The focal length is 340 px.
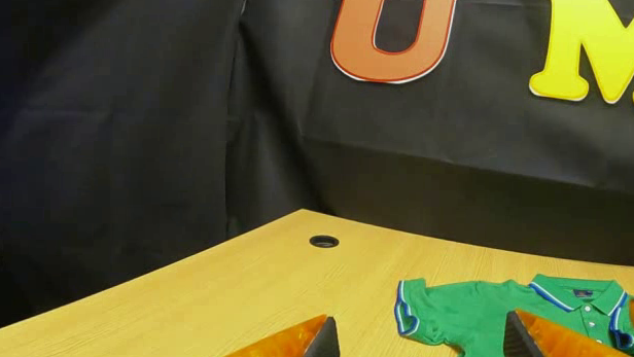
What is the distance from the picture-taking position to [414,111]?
592mm

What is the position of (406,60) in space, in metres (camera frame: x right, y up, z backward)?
(0.161, 0.264, -0.590)

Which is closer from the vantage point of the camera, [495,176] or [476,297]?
[476,297]

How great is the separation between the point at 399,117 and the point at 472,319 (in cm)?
43.2

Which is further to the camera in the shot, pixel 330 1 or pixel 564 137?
pixel 330 1

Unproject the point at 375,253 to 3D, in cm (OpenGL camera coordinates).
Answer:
(9.6, -14.9, -55.6)

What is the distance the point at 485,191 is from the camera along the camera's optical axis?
0.54 metres

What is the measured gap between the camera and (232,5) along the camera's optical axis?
26.81 inches

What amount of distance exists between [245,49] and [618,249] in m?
0.95

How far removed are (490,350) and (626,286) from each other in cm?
33.6

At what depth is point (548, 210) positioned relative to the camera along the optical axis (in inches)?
19.01

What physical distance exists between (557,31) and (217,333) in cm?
73.0

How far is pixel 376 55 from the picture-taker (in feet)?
2.03

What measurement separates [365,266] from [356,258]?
0.04m

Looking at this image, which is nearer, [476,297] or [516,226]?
[476,297]

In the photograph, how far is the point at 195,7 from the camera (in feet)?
2.06

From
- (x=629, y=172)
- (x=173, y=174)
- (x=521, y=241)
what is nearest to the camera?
(x=629, y=172)

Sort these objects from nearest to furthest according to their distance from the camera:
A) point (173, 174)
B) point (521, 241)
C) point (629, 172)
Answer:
point (629, 172), point (521, 241), point (173, 174)

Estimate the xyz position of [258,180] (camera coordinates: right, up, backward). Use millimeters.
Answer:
(-145, -6, -805)

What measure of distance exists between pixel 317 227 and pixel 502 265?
14.53 inches

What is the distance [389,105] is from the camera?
616 millimetres

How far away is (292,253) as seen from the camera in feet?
1.80

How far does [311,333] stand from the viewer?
123mm
